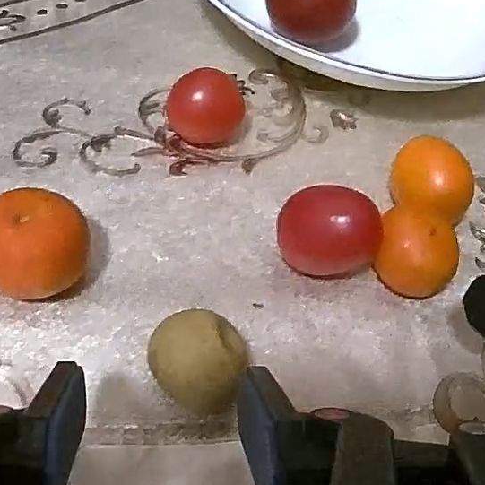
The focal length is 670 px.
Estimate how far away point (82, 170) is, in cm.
23.9
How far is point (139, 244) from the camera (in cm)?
22.0
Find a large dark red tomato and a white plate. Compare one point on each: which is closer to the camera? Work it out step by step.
Large dark red tomato: at (328, 228), depth ≈ 20.0 cm
White plate: at (448, 13), depth ≈ 30.6 cm
Compare the depths: 20.0 < 30.6
Closer: large dark red tomato
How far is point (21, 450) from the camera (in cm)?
9.9
